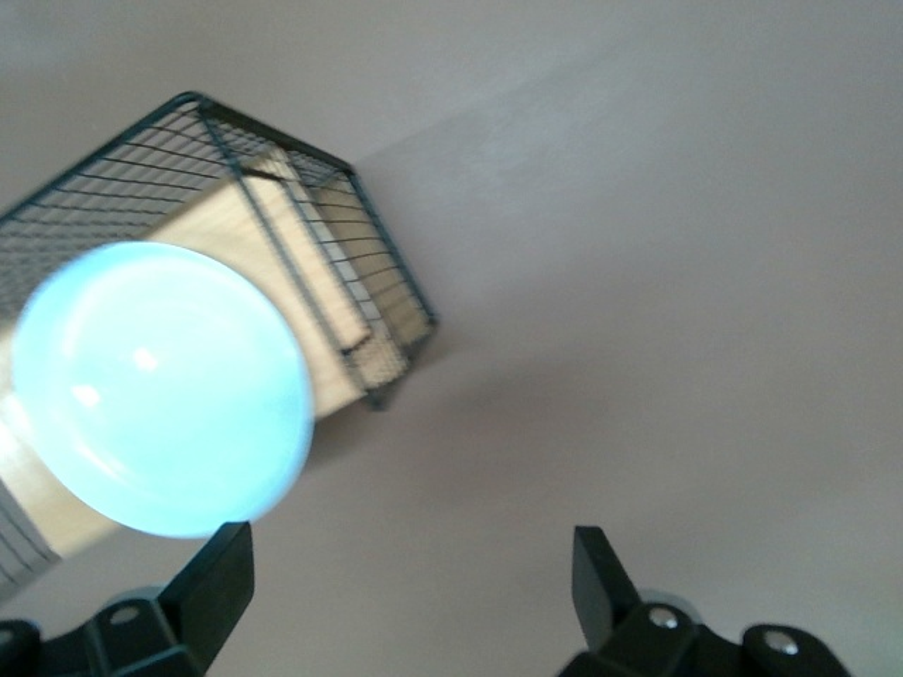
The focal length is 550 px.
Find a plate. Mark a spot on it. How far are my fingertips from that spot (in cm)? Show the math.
Where the fingertips would meet: at (419, 539), depth ≈ 16.4 cm
Plate: at (157, 388), depth ≈ 30.6 cm
Forward = object depth - fingertip depth = 30.6 - 16.4 = 14.2 cm
Right of the fingertips ≈ -15.7 cm
Down from the fingertips ≈ -3.3 cm
Straight-line distance = √(forward² + right² + down²) = √(14.2² + (-15.7)² + (-3.3)²) = 21.4 cm
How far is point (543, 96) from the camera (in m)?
0.426
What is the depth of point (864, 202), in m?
0.416
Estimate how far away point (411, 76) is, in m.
0.433
